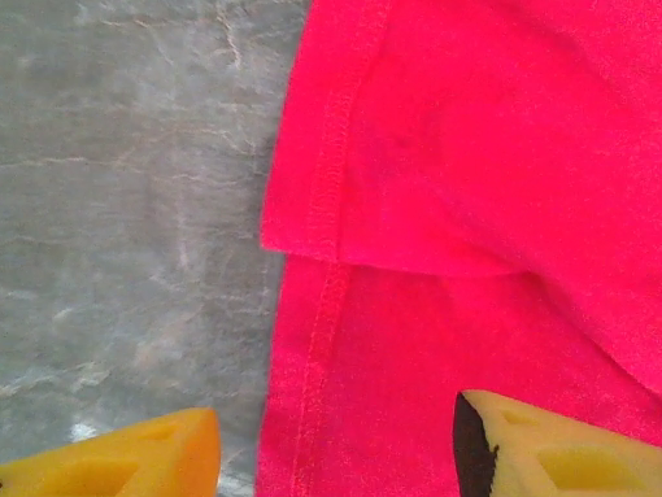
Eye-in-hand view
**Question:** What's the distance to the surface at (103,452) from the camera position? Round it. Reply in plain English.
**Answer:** It's roughly 7 cm from the lens.

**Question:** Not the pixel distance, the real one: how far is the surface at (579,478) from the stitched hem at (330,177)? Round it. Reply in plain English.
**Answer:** Best guess: 11 cm.

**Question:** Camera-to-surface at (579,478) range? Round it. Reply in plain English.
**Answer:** I'd say 7 cm.

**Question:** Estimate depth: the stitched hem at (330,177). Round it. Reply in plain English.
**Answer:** 16 cm from the camera.

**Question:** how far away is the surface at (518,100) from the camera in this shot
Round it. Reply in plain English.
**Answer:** Somewhere near 16 cm.

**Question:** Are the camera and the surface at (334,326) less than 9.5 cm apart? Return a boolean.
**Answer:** false

